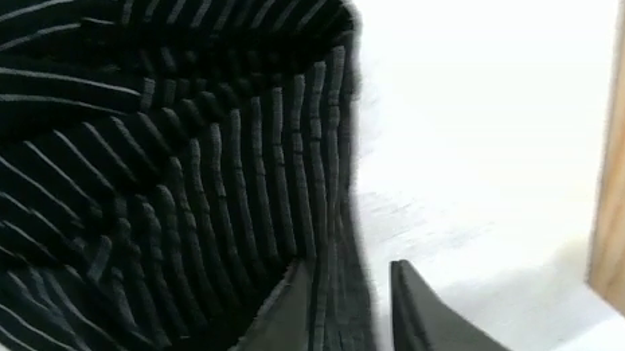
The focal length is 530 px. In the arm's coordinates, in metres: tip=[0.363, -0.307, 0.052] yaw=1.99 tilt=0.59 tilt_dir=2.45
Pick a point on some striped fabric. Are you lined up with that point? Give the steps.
Striped fabric: pixel (145, 124)
Spot straight below the gripper: (319, 230)
Offset right in the picture ≈ -0.041 m
Offset up in the picture ≈ 0.043 m
Picture right, in the arm's axes = (cos(yaw), sin(yaw)) = (cos(1.99), sin(1.99)) = (-0.407, 0.913)
Picture up, in the arm's axes = (-sin(yaw), cos(yaw)) = (-0.913, -0.407)
Move = offset right · picture right + offset up · picture up = -0.041 · (-0.407, 0.913) + 0.043 · (-0.913, -0.407) = (-0.023, -0.055) m
Goal = tip + move = (0.363, -0.307) + (-0.023, -0.055) = (0.340, -0.362) m
Distance to move = √((-0.023)² + (-0.055)²) = 0.060 m
Lined up (within 0.02 m)? 0.060 ≥ 0.02, so no
